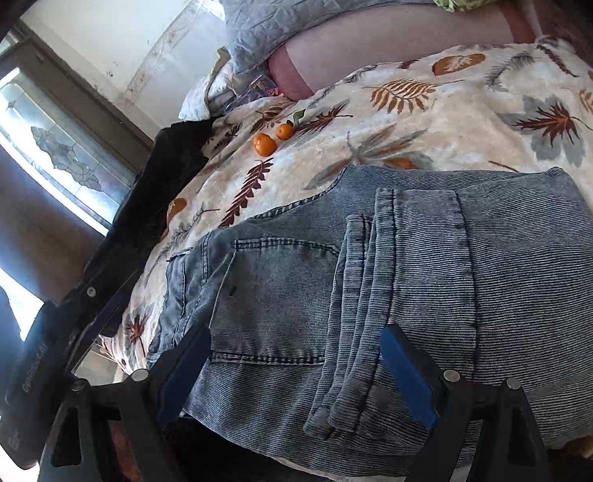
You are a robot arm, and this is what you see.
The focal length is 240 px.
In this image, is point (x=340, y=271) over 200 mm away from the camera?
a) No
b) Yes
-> a
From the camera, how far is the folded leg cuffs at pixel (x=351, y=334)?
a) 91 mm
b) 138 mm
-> b
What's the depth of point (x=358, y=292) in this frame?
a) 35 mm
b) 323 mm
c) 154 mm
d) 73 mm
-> c
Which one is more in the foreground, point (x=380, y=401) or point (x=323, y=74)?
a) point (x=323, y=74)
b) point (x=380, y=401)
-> b
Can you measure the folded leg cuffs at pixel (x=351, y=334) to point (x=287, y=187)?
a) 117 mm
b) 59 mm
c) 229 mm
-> c
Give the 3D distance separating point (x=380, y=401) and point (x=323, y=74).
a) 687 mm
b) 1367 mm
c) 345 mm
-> a
